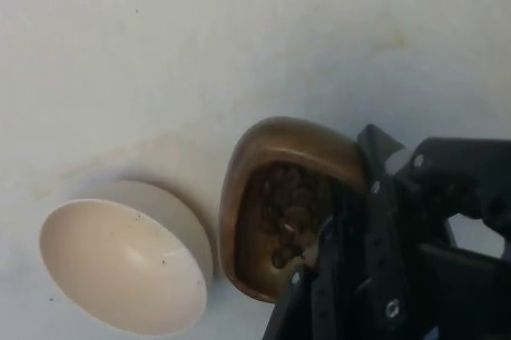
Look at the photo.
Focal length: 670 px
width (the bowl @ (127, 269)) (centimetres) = 11.5
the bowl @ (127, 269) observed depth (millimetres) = 501
